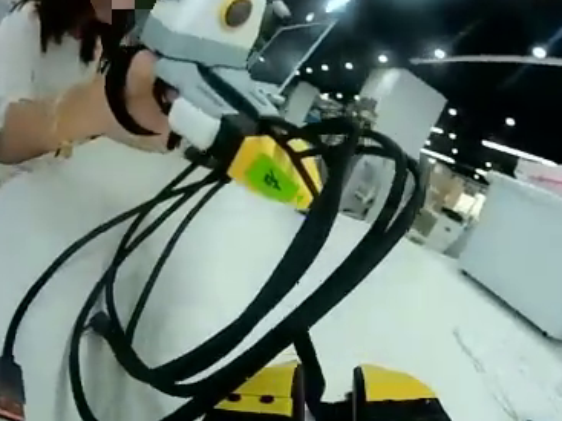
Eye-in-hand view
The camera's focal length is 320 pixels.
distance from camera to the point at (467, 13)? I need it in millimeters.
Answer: 2635
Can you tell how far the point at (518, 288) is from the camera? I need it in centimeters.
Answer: 56.2
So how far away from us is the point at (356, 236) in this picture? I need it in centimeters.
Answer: 60.6
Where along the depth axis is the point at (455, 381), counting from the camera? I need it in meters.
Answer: 0.230
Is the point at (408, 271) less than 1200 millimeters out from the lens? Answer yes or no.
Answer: yes
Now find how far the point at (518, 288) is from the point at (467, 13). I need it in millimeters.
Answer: 3479
